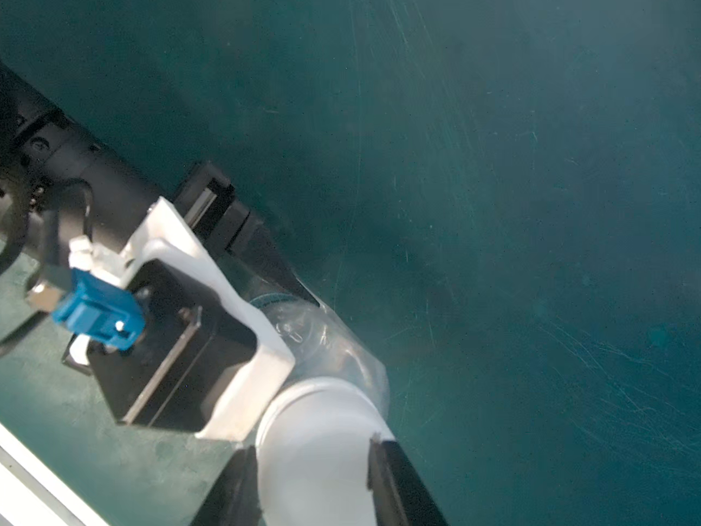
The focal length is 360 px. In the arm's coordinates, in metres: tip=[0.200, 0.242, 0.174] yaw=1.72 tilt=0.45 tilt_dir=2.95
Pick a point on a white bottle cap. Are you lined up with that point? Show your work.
White bottle cap: pixel (317, 475)
Where the gripper would land: (305, 465)
Offset right in the image ~ 0.004 m
Offset up in the image ~ -0.004 m
Image right, in the arm's axes = (cos(yaw), sin(yaw)) = (cos(1.72), sin(1.72)) = (-0.149, 0.989)
Image up, in the arm's axes = (-sin(yaw), cos(yaw)) = (-0.989, -0.149)
Move = offset right * image right + offset up * image up = 0.004 * (-0.149, 0.989) + (-0.004) * (-0.989, -0.149) = (0.003, 0.005) m
New position = tip + move = (0.200, 0.242) + (0.003, 0.005) = (0.203, 0.247) m
Length of the move = sqrt(0.003**2 + 0.005**2) = 0.006 m
Lined up (within 0.02 m)? 0.006 < 0.02, so yes
